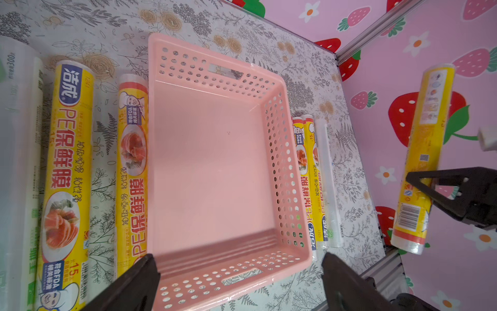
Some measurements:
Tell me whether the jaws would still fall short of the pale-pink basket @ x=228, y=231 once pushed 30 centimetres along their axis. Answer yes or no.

no

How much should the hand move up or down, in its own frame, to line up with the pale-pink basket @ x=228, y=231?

down: 15.9 centimetres

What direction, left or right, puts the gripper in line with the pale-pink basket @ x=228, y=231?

left

